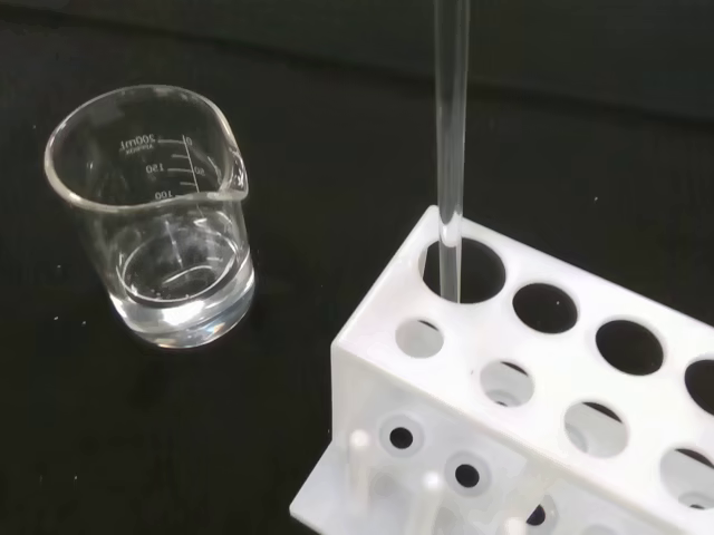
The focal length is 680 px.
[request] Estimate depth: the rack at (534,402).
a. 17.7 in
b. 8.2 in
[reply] b
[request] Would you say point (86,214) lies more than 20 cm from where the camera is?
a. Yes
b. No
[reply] a
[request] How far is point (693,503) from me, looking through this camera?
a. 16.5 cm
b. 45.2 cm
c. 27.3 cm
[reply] c
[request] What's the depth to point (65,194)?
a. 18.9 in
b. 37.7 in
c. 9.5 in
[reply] c
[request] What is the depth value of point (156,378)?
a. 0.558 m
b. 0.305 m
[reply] b
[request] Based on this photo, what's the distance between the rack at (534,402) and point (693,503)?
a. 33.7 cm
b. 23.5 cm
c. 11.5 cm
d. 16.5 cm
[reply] c
